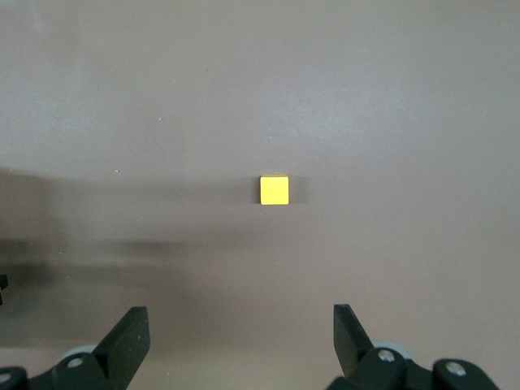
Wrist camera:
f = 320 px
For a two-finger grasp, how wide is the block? around 0.050 m
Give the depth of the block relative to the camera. around 0.569 m
